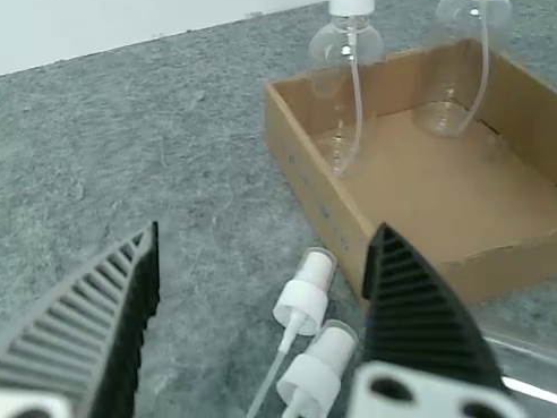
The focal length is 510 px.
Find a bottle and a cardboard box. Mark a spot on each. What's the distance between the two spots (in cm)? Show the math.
Bottle: pixel (345, 47), depth ≈ 26.7 cm
Cardboard box: pixel (489, 213), depth ≈ 27.5 cm
Offset in the image plane ≈ 11.8 cm
Depth offset = 27.5 - 26.7 = 0.8 cm
Straight-line distance = sqrt(offset in the image plane^2 + depth offset^2) = sqrt(11.8^2 + 0.8^2) = 11.8 cm
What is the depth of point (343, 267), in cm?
25.1
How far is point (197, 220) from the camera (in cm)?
28.9
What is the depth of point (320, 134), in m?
0.319
